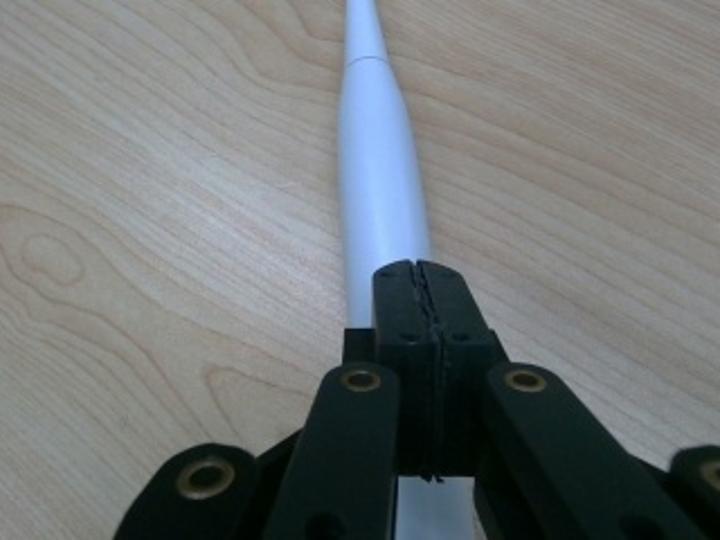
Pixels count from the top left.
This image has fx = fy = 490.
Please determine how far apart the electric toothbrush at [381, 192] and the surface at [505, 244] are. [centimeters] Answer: 4.6 centimeters
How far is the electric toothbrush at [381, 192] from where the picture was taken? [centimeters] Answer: 12.6 centimeters
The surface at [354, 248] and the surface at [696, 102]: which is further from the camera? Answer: the surface at [696, 102]
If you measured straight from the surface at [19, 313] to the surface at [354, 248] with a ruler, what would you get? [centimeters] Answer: 10.8 centimeters
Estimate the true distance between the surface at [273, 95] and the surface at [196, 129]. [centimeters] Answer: 2.9 centimeters
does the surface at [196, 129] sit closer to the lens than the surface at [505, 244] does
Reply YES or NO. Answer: NO
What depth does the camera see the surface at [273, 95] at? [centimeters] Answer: 17.5 centimeters
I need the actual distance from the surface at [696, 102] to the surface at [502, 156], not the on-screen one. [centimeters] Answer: 7.0 centimeters
